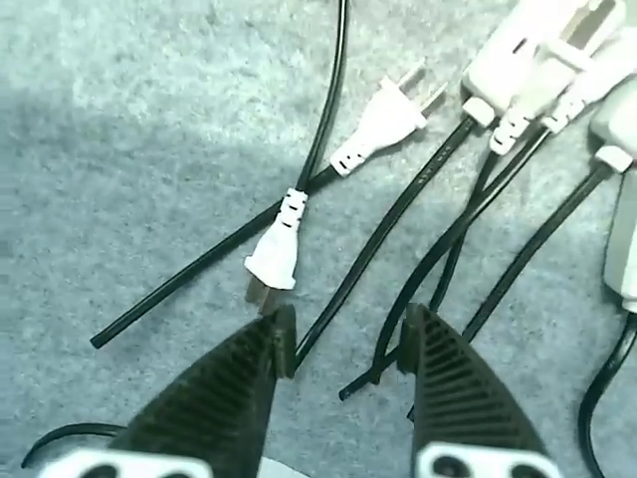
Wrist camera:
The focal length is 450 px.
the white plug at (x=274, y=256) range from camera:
18.0 centimeters
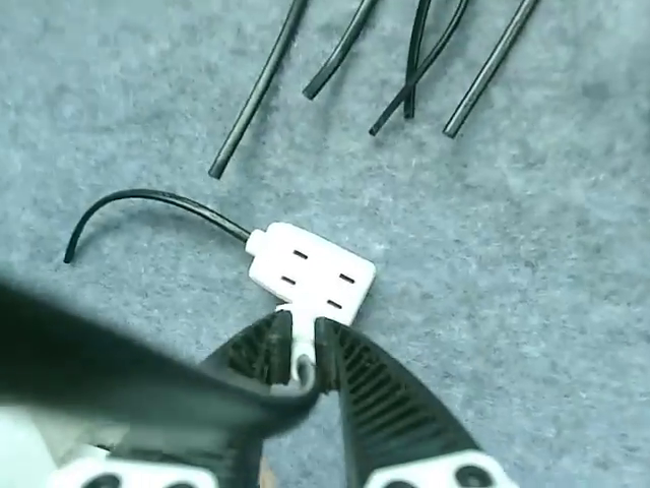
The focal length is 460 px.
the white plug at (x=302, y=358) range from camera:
12.0 centimeters
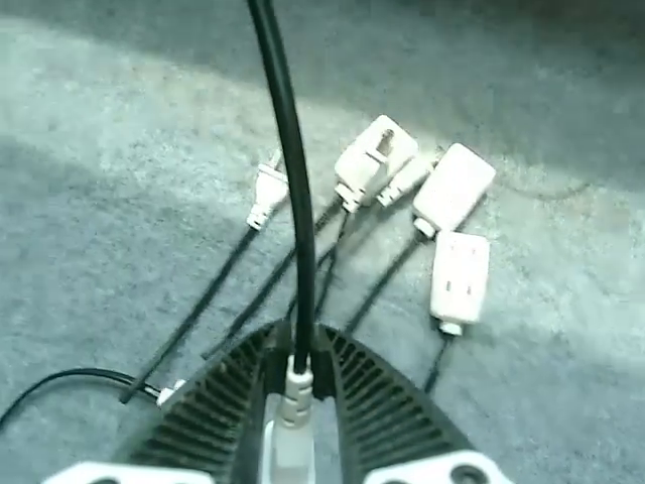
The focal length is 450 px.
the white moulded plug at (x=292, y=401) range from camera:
11.7 centimeters
